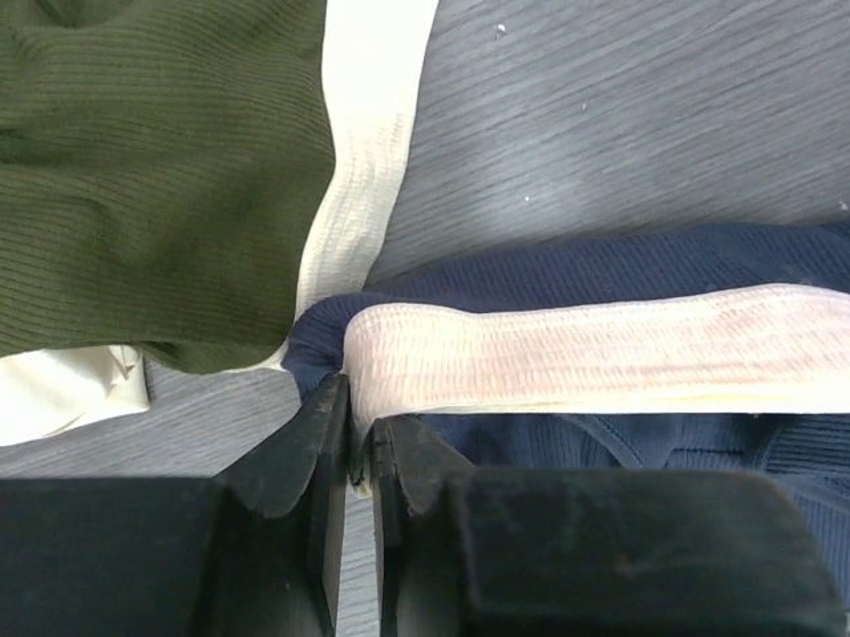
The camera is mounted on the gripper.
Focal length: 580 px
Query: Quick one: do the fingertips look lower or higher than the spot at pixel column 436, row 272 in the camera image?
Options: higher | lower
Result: lower
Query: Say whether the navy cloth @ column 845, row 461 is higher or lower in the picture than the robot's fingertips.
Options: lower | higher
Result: lower
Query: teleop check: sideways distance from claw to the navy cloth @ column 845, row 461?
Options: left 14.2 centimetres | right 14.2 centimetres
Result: right 14.2 centimetres
